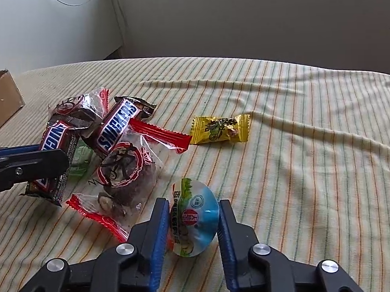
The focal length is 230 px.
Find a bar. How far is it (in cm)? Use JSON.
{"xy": [55, 136], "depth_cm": 15.4}
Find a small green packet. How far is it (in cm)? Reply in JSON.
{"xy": [80, 161], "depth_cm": 18.0}
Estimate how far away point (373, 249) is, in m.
0.097
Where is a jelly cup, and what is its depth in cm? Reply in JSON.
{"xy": [194, 216], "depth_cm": 10.8}
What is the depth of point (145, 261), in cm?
7.2
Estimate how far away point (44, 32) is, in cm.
46.4
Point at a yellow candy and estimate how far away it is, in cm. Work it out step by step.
Position in the image: (220, 130)
Opposite edges: (189, 130), (249, 128)
Size in the image = √((249 − 189)² + (130 − 128)²) = 60 px
Physical size ≈ 4.9 cm
Distance from the camera = focal length × physical size / size in the image = 230 × 4.9 / 60 = 18.8 cm
